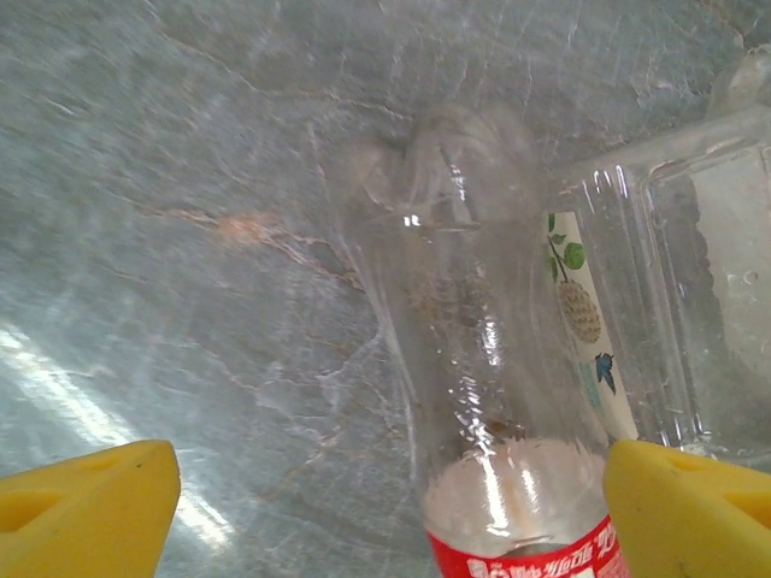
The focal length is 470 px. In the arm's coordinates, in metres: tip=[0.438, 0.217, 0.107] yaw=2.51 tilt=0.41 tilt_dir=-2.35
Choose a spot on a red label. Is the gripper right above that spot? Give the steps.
Red label: at (595, 556)
Spot straight below the gripper: (377, 369)
Offset right in the image: about 0.056 m
Offset up in the image: about -0.039 m
Image right, in the arm's axes = (cos(yaw), sin(yaw)) = (cos(2.51), sin(2.51)) = (-0.807, 0.590)
Image up, in the arm's axes = (-sin(yaw), cos(yaw)) = (-0.590, -0.807)
Move = offset right * image right + offset up * image up = 0.056 * (-0.807, 0.590) + (-0.039) * (-0.590, -0.807) = (-0.022, 0.065) m
Goal = tip + move = (0.438, 0.217) + (-0.022, 0.065) = (0.416, 0.282) m
Distance to move = sqrt((-0.022)^2 + 0.065^2) = 0.069 m
Lined up (within 0.02 m)? 0.069 >= 0.02, so no
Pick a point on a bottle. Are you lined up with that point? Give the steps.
Bottle: at (442, 223)
Spot straight below the gripper: (377, 369)
Offset right in the image: about 0.016 m
Offset up in the image: about 0.050 m
Image right, in the arm's axes = (cos(yaw), sin(yaw)) = (cos(2.51), sin(2.51)) = (-0.807, 0.590)
Image up, in the arm's axes = (-sin(yaw), cos(yaw)) = (-0.590, -0.807)
Move = offset right * image right + offset up * image up = 0.016 * (-0.807, 0.590) + 0.050 * (-0.590, -0.807) = (-0.042, -0.031) m
Goal = tip + move = (0.438, 0.217) + (-0.042, -0.031) = (0.396, 0.186) m
Distance to move = sqrt((-0.042)^2 + (-0.031)^2) = 0.052 m
Lined up (within 0.02 m)? 0.052 >= 0.02, so no
